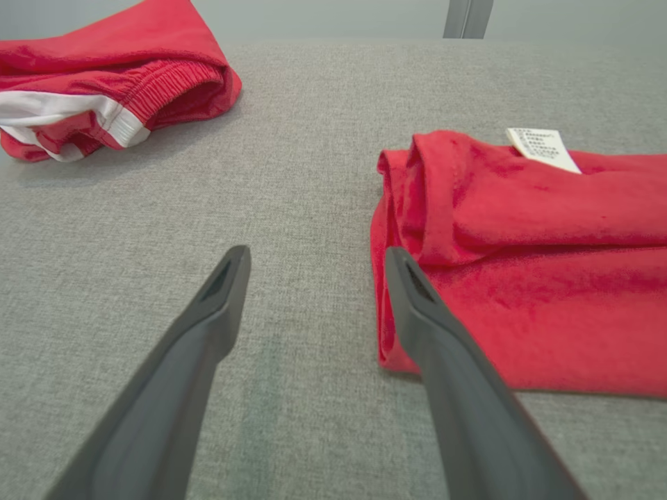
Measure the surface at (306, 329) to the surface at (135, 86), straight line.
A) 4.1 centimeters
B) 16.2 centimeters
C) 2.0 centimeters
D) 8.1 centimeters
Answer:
B
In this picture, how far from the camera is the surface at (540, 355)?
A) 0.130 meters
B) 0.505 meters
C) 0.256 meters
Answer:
A
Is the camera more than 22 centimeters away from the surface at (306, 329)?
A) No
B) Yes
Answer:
A
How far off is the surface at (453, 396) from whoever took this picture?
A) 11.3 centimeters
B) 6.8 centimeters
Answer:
B
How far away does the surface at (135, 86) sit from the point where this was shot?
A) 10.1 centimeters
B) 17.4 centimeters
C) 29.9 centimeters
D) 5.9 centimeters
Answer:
B
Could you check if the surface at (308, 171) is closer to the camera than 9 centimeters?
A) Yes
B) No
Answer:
B
